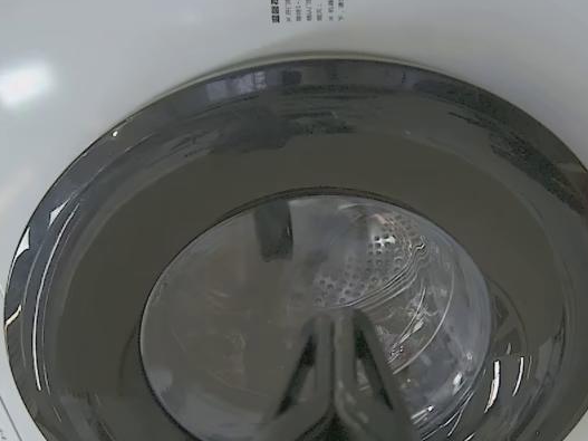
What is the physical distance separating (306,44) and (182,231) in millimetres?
145

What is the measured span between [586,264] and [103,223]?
0.336 metres

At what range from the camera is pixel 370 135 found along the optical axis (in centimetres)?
33.0

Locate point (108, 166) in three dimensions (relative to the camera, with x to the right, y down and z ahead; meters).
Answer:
(-0.110, -0.032, 0.337)

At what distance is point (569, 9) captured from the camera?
328 mm

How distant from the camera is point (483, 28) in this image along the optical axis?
0.335 m

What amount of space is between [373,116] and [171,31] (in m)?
0.133

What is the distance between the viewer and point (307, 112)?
32.3 centimetres

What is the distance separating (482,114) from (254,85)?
134mm

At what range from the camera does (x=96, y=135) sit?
1.223 feet

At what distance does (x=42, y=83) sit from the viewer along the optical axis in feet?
1.179

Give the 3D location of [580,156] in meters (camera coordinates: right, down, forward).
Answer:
(0.202, -0.044, 0.373)

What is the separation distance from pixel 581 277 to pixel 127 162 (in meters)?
0.324

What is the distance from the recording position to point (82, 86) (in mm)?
358

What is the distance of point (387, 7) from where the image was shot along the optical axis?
33.2 centimetres

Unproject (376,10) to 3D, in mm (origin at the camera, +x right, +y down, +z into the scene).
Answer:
(51, -127, 332)

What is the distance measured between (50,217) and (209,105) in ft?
0.422

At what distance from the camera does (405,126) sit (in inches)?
12.79
